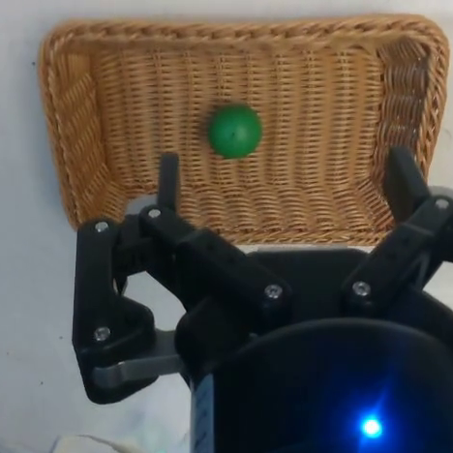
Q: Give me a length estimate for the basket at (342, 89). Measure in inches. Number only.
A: 11.7
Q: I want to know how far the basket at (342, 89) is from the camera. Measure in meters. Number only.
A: 0.485
